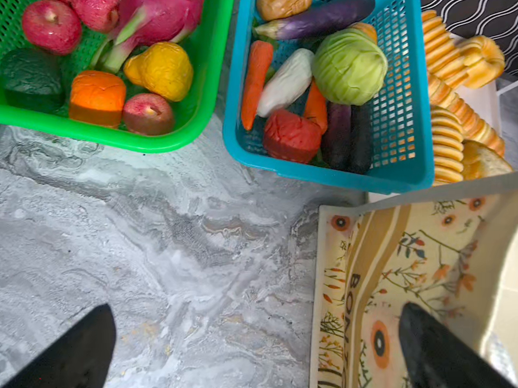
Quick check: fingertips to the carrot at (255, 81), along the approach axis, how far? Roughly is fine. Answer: 13 inches
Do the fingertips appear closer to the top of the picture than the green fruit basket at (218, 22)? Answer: no
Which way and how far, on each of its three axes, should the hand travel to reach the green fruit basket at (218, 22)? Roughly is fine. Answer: left 2 inches, then up 2 inches, then forward 12 inches
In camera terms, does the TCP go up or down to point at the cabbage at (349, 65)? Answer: up
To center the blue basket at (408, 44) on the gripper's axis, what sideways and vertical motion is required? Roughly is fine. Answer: right 9 inches, then up 1 inch
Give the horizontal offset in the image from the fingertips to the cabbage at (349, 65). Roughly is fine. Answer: right 5 inches
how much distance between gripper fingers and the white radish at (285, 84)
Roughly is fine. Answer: 13 inches
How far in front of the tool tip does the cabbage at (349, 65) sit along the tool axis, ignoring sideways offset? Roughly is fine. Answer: 12 inches
